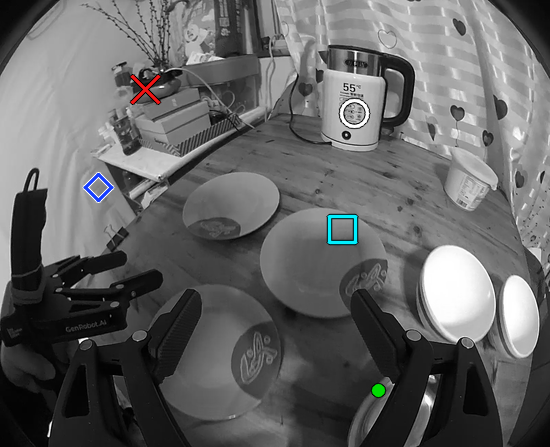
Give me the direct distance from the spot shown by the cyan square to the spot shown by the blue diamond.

It's about 116.1 cm.

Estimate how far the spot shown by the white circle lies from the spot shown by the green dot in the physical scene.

The distance is about 45.0 cm.

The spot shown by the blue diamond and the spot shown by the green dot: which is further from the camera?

the spot shown by the blue diamond

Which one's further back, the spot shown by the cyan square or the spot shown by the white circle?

The spot shown by the white circle is more distant.

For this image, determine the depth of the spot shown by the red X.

It's about 39.7 cm away.

